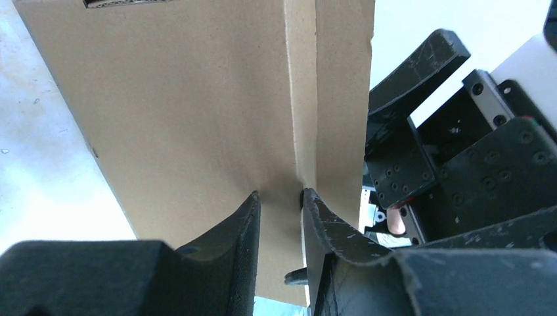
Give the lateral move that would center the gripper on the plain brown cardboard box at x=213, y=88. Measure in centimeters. Left 3.0 cm.
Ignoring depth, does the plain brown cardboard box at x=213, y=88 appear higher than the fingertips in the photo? Yes.
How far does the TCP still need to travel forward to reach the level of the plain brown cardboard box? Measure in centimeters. 2.1 cm.
